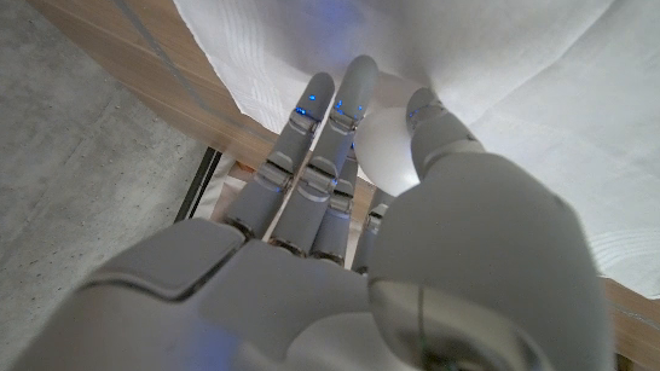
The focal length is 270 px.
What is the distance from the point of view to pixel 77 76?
1.281 feet

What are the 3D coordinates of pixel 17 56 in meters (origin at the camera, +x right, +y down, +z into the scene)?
(-0.377, -0.144, 0.328)

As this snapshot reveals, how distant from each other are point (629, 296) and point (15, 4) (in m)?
0.748

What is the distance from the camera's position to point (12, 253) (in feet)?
1.292

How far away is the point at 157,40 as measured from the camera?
256 mm

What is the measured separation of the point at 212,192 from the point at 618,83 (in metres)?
0.627

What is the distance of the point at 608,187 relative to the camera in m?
0.154

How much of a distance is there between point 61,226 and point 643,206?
688 mm

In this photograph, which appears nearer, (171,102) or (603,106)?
(603,106)

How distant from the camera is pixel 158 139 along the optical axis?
55.2 centimetres

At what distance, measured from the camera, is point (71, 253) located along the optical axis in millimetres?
472

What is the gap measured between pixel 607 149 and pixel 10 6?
1.821 ft

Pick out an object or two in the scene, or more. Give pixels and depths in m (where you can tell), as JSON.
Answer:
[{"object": "napkin", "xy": [528, 79], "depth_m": 0.120}, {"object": "white ball", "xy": [386, 151]}]

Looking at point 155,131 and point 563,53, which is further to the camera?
point 155,131

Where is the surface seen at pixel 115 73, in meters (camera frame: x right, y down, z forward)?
(-0.322, -0.155, 0.407)

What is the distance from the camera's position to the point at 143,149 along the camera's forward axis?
52.6 centimetres

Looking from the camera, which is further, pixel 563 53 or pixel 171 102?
pixel 171 102

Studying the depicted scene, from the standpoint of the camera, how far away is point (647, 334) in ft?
1.174
